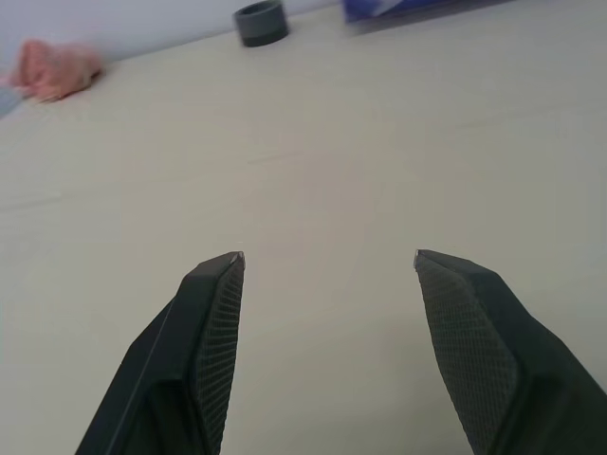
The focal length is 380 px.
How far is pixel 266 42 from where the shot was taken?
0.51 m

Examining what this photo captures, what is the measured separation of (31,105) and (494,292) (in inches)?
28.56

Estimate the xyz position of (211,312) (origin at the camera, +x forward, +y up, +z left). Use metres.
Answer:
(0.070, -0.016, 0.017)

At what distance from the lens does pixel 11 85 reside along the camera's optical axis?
568 millimetres

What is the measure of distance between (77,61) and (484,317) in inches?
26.35

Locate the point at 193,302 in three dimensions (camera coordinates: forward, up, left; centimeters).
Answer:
(7.1, -1.4, 2.1)

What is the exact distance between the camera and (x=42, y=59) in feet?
1.77

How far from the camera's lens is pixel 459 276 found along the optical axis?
0.08m

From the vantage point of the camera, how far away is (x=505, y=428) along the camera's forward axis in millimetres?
62

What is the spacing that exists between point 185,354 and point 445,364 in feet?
0.19

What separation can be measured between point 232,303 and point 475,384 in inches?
2.07

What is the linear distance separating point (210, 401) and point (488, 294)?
56mm

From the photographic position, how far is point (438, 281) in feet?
0.29

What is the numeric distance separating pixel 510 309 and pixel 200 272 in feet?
0.20

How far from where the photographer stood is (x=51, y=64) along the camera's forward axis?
537mm

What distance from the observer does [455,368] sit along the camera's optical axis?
0.259 feet

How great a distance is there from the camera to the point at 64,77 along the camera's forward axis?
53.9 cm

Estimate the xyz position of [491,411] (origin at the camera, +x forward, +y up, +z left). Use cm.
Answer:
(6.5, -3.2, -3.3)
